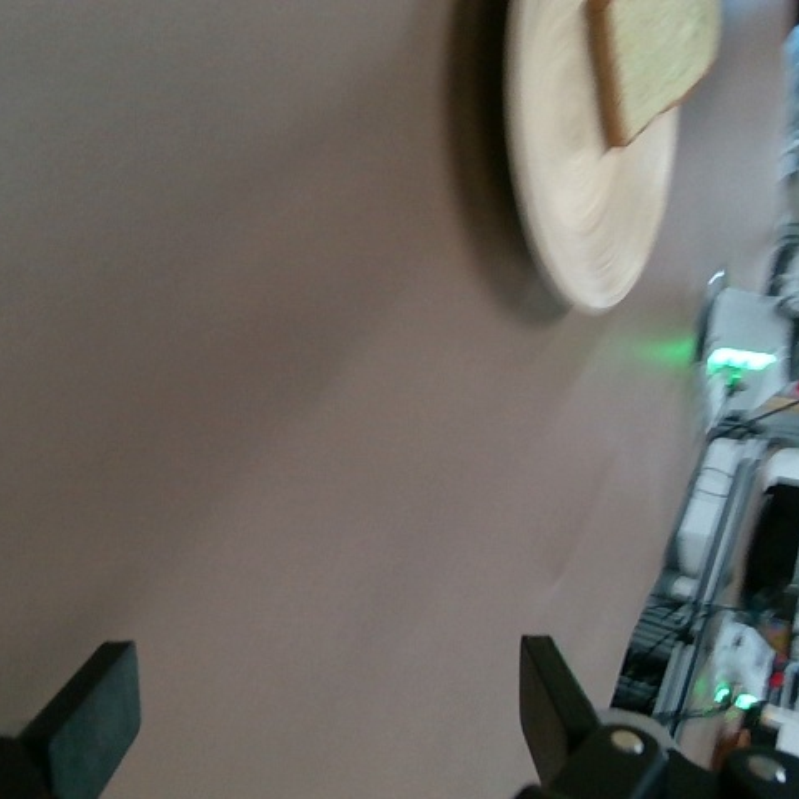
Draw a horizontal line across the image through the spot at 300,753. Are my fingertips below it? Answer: no
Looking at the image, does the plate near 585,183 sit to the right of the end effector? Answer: yes
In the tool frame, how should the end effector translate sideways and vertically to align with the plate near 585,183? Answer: right by 175 mm / up by 205 mm
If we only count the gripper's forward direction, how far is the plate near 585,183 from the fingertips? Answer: 356 mm
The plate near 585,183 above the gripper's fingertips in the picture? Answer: yes
